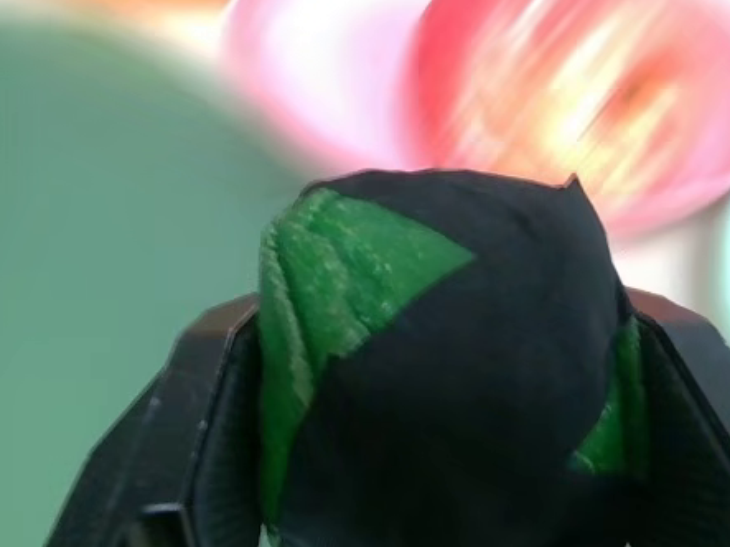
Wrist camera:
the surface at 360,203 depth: 3.1 in
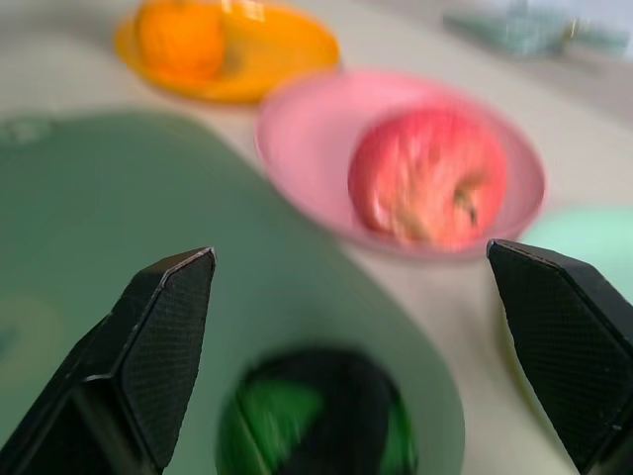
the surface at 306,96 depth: 12.5 in
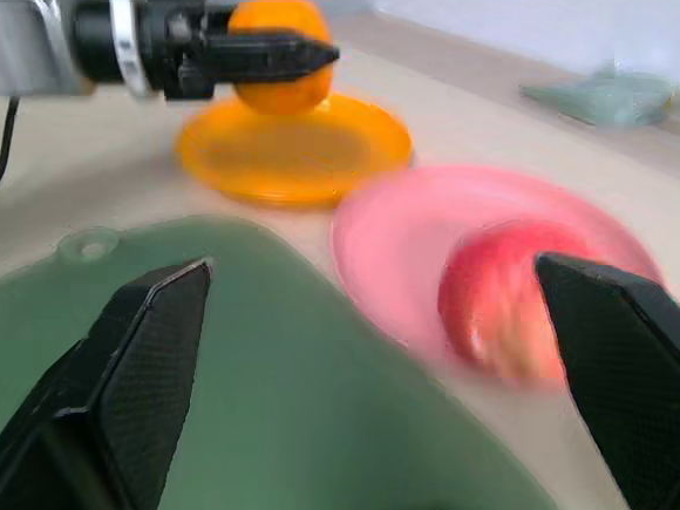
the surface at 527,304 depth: 8.4 in
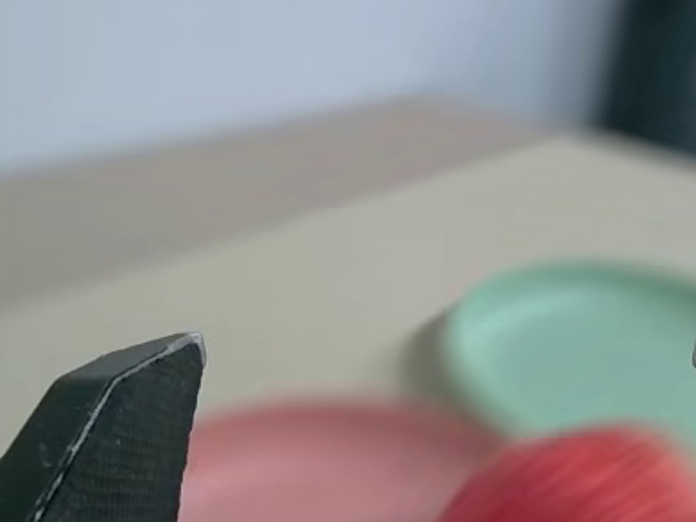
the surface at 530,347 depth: 13.2 in
